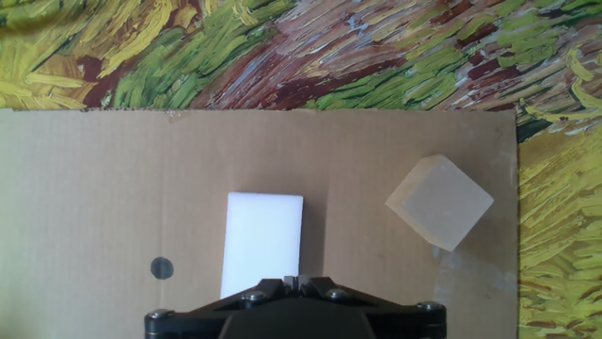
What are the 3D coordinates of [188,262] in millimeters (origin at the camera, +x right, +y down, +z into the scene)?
(-113, 94, 416)

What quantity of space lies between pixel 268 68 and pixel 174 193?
156 millimetres

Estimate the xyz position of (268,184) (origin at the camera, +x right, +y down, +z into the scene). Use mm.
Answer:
(-35, 18, 420)

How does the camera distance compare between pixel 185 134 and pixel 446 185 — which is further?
pixel 185 134

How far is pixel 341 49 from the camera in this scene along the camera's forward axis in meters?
0.43

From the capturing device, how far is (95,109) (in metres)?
0.43

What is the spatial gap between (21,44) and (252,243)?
0.998 feet

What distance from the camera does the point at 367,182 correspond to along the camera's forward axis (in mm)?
422

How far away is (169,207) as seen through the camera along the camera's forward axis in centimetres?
41.8

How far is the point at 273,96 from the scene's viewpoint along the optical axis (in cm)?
42.8

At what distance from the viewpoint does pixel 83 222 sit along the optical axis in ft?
1.36

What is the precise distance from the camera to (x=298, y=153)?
1.385 ft

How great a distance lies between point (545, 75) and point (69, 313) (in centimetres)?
52.7

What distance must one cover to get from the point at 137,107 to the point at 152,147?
0.141ft

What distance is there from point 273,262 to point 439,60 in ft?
0.85

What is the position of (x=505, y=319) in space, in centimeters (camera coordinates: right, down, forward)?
(20.0, 15.2, 42.3)

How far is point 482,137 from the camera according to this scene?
0.43 m

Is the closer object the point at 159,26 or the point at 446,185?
the point at 446,185

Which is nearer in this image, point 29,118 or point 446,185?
point 446,185

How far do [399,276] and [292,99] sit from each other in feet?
0.67

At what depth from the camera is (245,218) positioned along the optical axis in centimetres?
38.4
